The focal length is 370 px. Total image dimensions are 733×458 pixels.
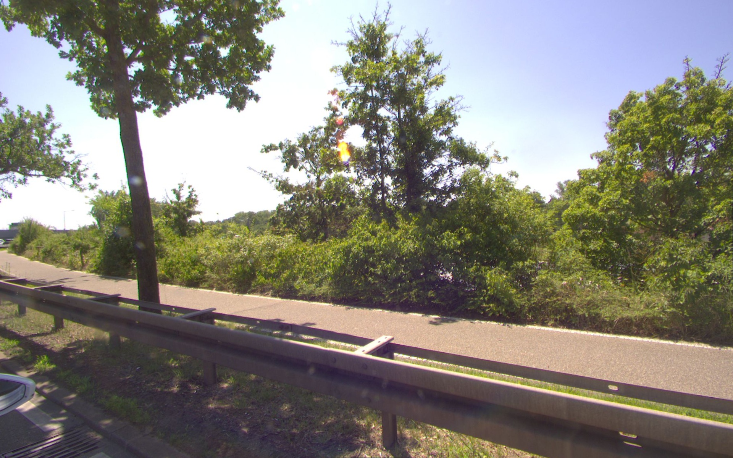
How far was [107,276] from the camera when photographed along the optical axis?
41.4 ft

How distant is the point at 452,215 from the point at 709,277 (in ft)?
11.9

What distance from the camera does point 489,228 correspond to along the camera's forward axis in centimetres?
641

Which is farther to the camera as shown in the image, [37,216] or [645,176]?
[37,216]

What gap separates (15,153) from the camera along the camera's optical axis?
11.8 metres

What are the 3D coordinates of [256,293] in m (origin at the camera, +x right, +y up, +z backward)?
(-2.54, -1.27, -8.62)

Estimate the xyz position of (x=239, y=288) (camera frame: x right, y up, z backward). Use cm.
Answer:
(-304, -121, -896)

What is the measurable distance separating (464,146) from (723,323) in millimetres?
4670

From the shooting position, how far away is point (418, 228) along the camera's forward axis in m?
6.95

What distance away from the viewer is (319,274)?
8011 millimetres

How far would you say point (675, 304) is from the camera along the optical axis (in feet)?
15.0

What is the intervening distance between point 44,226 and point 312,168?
26.3m

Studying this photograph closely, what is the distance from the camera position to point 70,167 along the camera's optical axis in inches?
550

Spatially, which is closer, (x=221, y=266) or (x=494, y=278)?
(x=494, y=278)

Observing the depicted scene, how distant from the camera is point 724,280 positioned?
17.3 ft

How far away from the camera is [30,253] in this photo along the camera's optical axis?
25.0m

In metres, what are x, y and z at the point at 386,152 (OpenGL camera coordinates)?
(0.52, 2.09, -9.78)

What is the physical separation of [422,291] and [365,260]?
1226 mm

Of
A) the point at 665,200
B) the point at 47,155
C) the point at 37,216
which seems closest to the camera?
the point at 665,200

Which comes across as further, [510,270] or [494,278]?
[510,270]

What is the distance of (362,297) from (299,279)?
1.95m

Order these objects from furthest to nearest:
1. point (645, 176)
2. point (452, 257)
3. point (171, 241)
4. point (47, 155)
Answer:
point (171, 241) → point (47, 155) → point (645, 176) → point (452, 257)

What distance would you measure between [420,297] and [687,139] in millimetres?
5082
